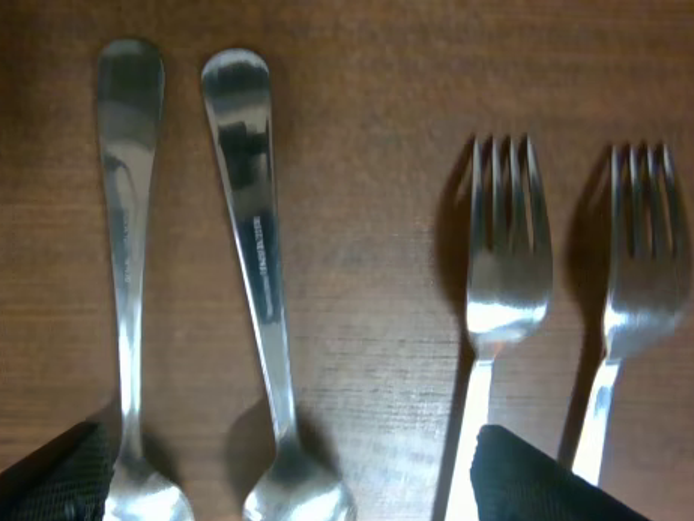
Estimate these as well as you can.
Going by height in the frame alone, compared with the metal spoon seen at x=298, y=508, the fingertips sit higher.
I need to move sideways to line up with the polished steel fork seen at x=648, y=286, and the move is 114 mm right.
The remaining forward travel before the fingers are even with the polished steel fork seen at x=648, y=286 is 66 mm.
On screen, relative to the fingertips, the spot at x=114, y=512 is lower.
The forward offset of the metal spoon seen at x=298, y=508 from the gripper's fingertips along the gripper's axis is 57 mm.
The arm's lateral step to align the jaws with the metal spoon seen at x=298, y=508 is 5 mm right.
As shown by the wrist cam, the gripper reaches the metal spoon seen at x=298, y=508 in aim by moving down.
